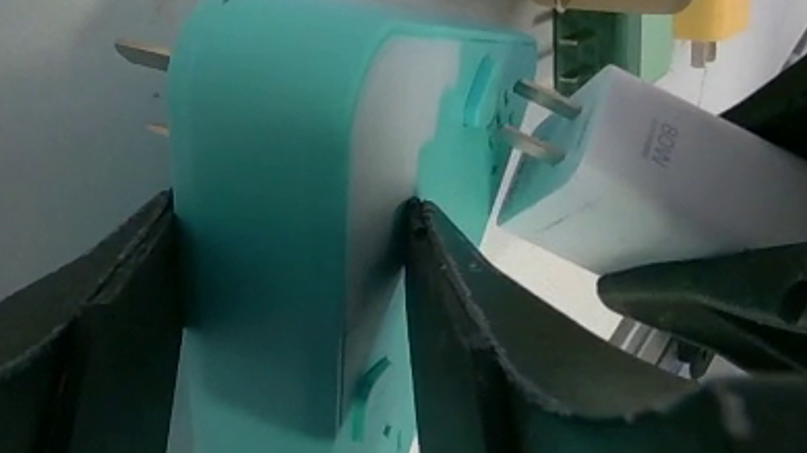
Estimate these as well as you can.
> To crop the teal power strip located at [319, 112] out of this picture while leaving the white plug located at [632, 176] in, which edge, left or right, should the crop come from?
left
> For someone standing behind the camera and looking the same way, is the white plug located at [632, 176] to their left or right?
right
